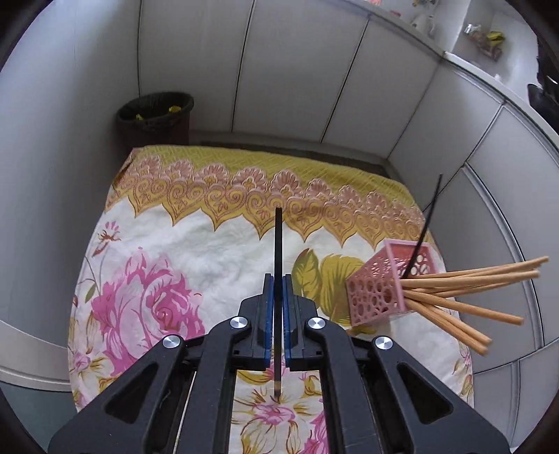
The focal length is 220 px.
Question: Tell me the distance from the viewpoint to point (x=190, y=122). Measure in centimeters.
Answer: about 77.7 centimeters

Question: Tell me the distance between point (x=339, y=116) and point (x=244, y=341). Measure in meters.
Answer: about 0.982 meters

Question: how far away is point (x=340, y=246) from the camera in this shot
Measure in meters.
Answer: about 0.319 meters

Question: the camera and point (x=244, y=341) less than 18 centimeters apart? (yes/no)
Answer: yes

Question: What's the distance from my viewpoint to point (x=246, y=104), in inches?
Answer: about 29.8 inches

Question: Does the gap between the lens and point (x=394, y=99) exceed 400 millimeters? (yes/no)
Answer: yes

